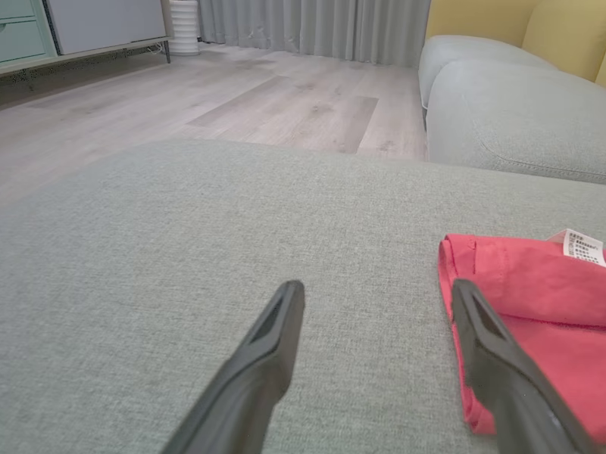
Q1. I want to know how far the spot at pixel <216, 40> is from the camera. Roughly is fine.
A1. 147 in.

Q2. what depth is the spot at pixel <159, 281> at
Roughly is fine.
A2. 9 in.

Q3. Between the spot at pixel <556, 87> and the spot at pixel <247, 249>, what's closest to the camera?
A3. The spot at pixel <247, 249>.

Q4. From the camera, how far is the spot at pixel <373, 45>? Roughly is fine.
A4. 132 in.

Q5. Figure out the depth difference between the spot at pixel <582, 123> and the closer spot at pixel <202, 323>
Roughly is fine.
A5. 16 in.

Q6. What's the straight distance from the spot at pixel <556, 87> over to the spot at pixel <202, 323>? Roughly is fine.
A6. 40 in.

